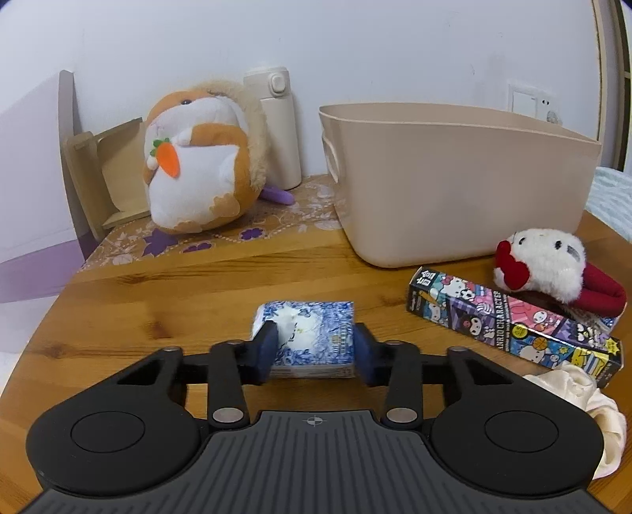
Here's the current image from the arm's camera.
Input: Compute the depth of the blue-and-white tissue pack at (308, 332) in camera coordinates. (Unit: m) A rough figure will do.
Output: The depth is 0.14 m.
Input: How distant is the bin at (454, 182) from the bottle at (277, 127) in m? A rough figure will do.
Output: That's roughly 0.27 m.
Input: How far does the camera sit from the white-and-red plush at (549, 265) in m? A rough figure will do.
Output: It's about 0.15 m away.
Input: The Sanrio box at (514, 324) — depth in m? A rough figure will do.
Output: I'd estimate 0.14 m.
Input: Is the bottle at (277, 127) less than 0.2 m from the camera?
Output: nope
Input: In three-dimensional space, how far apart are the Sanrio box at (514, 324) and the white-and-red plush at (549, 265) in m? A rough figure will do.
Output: 0.05 m or so.
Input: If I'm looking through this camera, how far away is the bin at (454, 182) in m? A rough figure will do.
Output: The camera is 0.18 m from the bin at (454, 182).
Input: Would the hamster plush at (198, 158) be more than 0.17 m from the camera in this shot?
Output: yep
